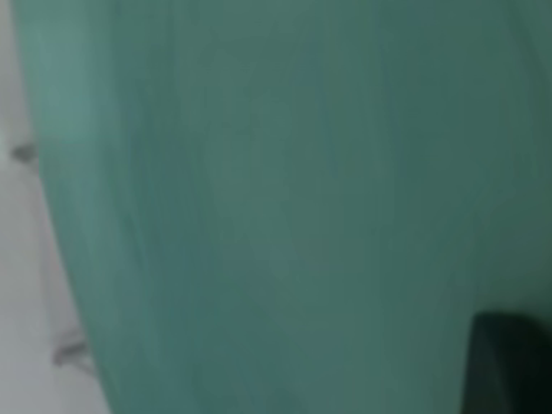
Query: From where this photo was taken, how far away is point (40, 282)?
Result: Roughly 35.5 centimeters from the viewpoint.
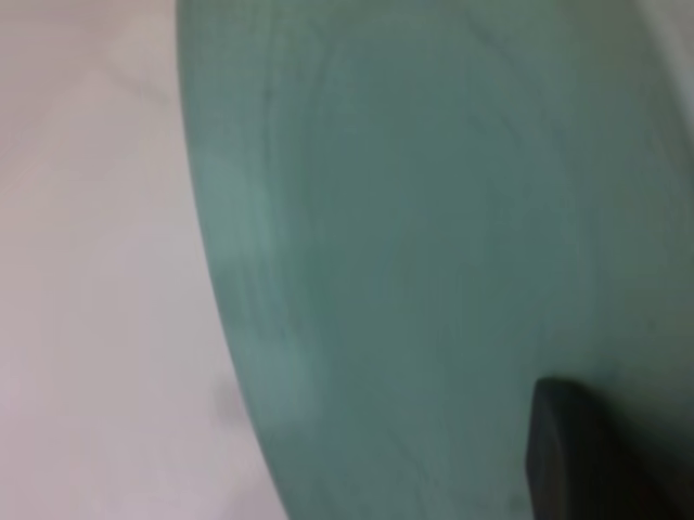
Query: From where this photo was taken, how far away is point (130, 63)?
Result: Roughly 39.9 centimeters from the viewpoint.
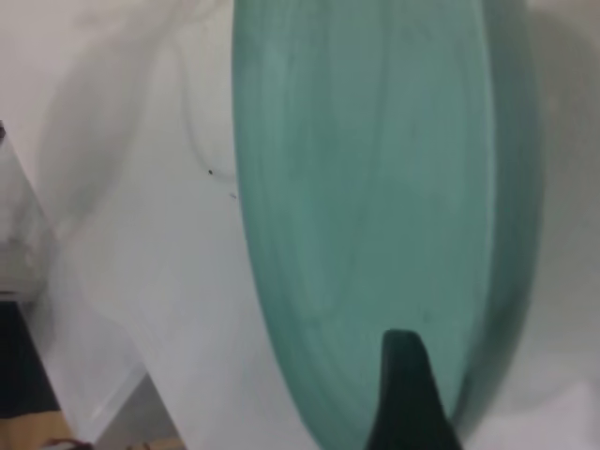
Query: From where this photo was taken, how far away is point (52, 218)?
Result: Roughly 50.2 centimeters from the viewpoint.
